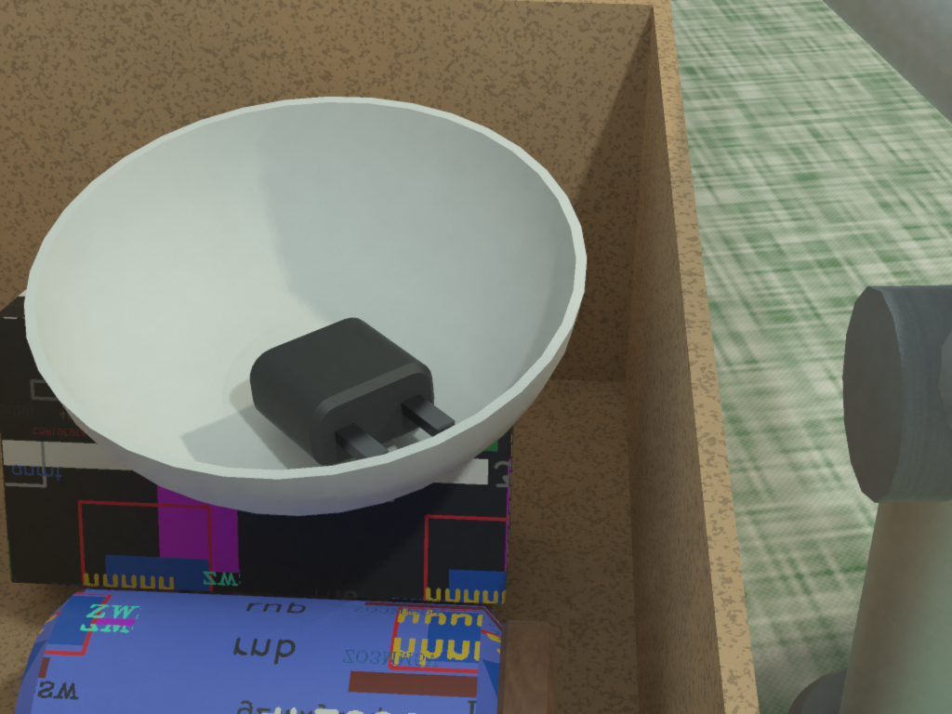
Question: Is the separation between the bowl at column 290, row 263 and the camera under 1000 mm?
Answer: yes

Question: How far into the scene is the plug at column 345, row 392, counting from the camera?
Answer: 450 mm

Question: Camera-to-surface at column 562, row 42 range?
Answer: 600 mm

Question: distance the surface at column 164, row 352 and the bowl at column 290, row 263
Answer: 53 mm

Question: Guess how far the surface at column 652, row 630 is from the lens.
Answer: 484 mm

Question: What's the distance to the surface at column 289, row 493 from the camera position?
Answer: 412 mm

